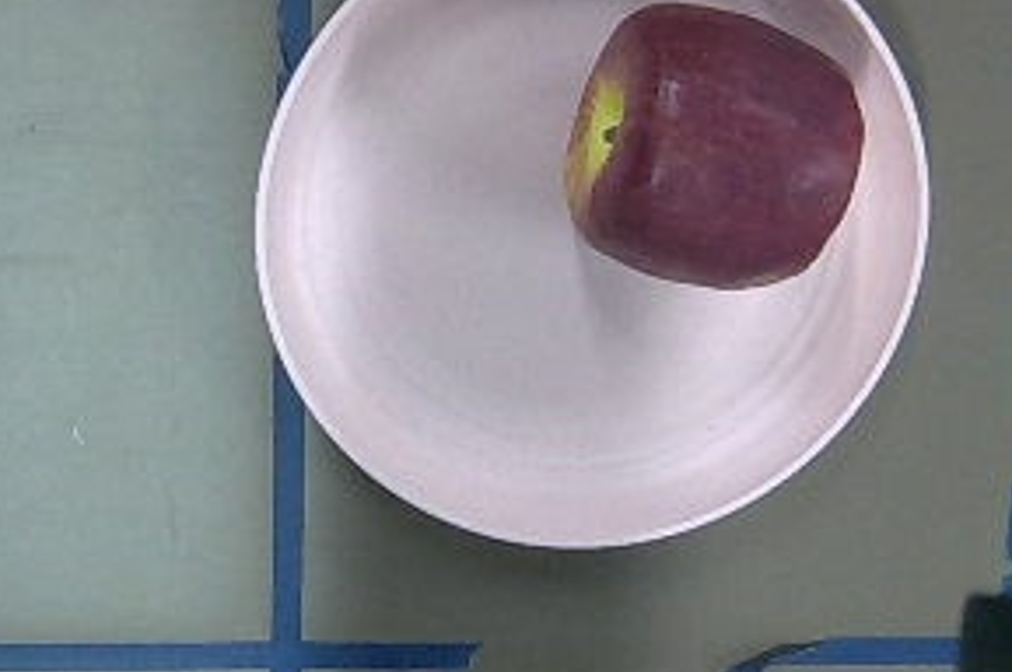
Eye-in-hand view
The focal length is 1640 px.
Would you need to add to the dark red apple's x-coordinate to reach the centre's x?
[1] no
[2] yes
[1]
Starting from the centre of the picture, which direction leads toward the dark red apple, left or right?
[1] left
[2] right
[2]
